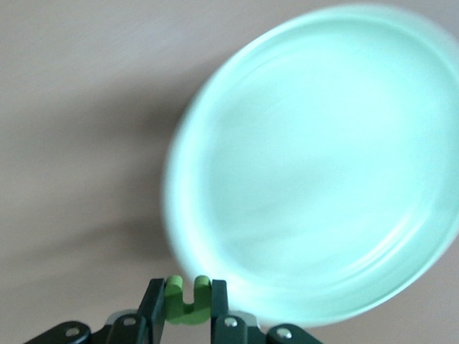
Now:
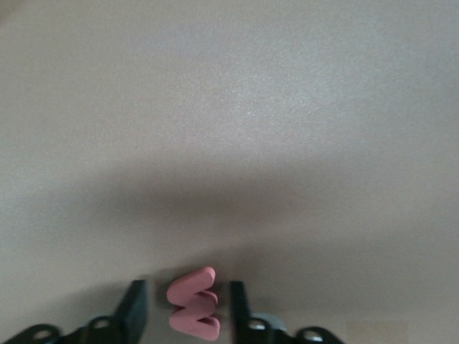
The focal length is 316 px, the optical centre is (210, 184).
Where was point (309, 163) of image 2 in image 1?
out of view
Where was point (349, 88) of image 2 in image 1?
out of view
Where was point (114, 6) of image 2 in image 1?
out of view
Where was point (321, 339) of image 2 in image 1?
on the gripper
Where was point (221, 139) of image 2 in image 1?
out of view
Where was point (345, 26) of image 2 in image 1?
out of view
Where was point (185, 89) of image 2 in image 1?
out of view
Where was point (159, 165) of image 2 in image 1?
out of view
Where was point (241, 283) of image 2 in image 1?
on the gripper
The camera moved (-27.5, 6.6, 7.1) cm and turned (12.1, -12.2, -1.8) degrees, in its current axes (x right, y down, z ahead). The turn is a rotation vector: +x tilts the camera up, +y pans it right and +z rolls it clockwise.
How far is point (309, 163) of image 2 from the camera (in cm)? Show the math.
Same point in image 1: out of view, so can't triangulate
Depth by eye ≈ 15.1 cm
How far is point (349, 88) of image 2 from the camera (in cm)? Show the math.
Same point in image 1: out of view, so can't triangulate
Depth by eye ≈ 14.6 cm
